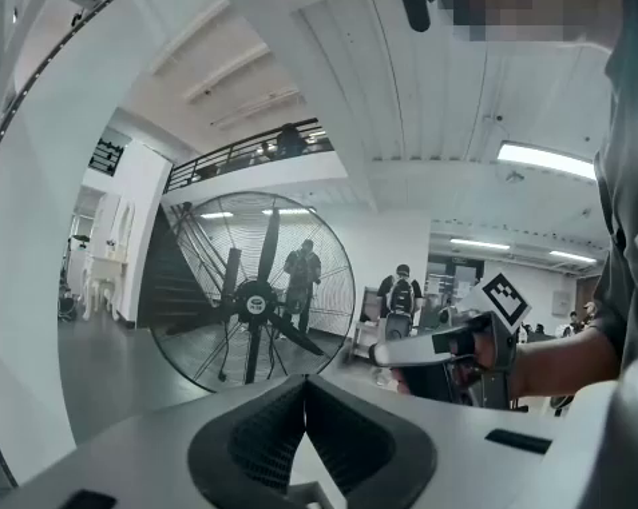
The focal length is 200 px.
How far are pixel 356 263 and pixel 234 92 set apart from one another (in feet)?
16.89

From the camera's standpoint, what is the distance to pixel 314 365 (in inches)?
29.26

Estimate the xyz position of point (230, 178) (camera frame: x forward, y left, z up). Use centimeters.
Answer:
(344.9, 161.1, 144.7)

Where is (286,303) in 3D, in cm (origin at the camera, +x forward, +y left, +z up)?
(73.2, 12.0, -18.6)

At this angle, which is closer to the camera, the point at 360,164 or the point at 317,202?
the point at 360,164

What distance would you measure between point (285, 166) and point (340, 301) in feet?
9.12

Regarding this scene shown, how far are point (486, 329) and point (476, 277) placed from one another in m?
5.75

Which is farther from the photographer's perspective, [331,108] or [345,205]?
[345,205]

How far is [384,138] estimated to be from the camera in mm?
2103

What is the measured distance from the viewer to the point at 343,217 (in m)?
3.70

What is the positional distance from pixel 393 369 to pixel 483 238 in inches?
182.80

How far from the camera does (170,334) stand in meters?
0.55

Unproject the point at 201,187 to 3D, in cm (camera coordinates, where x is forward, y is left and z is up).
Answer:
(378.3, 245.2, 146.4)

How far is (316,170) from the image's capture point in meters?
2.79

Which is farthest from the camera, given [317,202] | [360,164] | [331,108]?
[317,202]

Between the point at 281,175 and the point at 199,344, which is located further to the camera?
the point at 281,175

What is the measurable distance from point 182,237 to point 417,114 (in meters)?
2.19

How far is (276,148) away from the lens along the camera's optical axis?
3.50 m

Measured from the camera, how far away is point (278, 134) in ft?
11.59

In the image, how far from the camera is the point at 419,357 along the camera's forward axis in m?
0.17

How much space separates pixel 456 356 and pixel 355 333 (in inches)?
130.59

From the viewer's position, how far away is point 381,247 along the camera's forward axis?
3377 millimetres

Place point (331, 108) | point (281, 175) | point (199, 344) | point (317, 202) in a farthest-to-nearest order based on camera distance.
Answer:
point (317, 202), point (281, 175), point (331, 108), point (199, 344)
